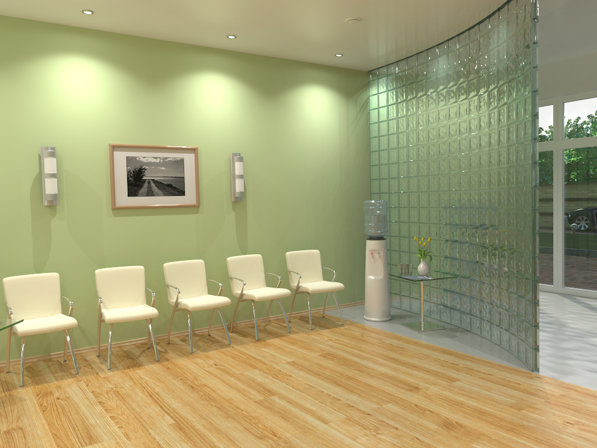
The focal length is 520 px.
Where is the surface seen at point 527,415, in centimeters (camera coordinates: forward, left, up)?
(360, -160, -133)

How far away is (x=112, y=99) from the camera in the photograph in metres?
5.48

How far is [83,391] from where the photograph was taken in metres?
4.26

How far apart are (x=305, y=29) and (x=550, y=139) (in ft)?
15.1

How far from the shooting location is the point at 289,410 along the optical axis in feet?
12.4

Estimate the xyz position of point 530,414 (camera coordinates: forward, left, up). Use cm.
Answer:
(361, -162, -133)

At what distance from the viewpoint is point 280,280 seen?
6.11 meters

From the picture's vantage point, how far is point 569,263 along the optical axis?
25.7 ft

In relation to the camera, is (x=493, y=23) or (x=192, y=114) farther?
(x=192, y=114)

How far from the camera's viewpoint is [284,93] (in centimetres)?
666

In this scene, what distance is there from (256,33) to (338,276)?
133 inches

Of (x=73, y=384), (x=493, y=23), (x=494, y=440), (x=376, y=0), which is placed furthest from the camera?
(x=493, y=23)

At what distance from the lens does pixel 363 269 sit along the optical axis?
749 centimetres

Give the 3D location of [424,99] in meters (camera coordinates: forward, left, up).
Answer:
(6.49, -1.58, 1.56)

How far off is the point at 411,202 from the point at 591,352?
8.92 feet

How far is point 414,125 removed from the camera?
6.68 meters

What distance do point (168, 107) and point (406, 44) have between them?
9.44 ft

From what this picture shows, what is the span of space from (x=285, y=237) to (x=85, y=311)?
2554mm

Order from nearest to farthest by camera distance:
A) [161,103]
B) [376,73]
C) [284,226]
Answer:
[161,103] < [284,226] < [376,73]

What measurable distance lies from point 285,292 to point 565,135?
199 inches

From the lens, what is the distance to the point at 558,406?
12.2 ft

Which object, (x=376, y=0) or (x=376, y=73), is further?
(x=376, y=73)

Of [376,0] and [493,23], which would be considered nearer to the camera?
[376,0]
